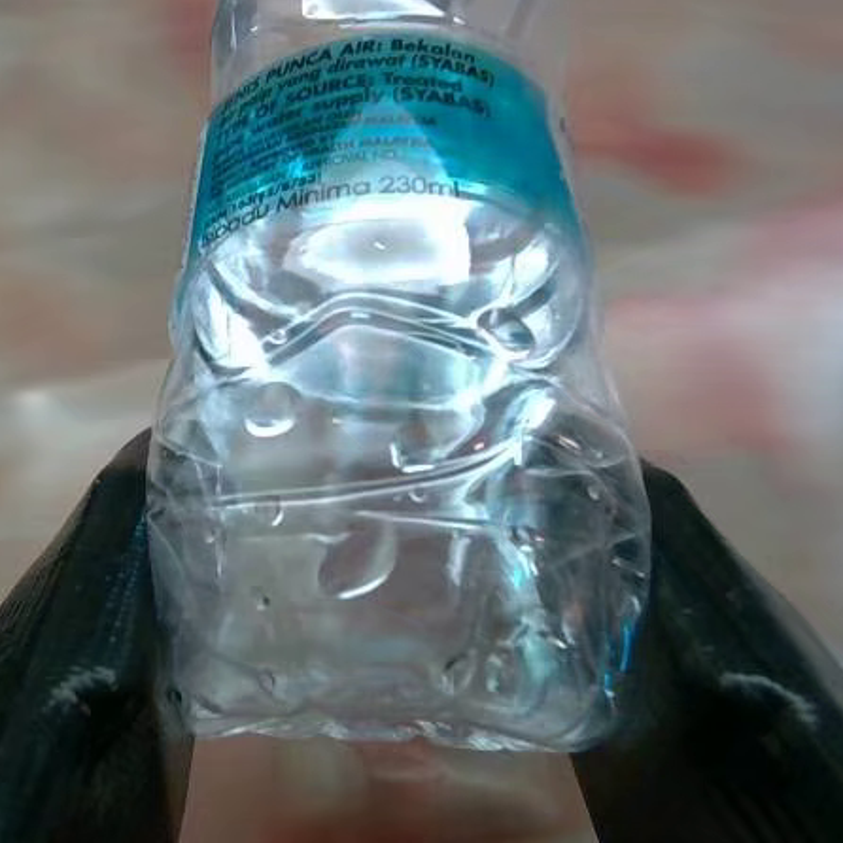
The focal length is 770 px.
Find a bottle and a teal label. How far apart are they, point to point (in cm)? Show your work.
Bottle: pixel (401, 522), depth: about 6.8 cm
Teal label: pixel (384, 114), depth: about 8.5 cm
Offset across the image: about 4.2 cm
Depth offset = 8.5 - 6.8 = 1.7 cm
Total distance = sqrt(offset across the image^2 + depth offset^2) = sqrt(4.2^2 + 1.7^2) = 4.5 cm
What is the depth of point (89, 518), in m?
0.07
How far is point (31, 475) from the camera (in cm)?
15.6
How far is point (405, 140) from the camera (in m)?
0.08
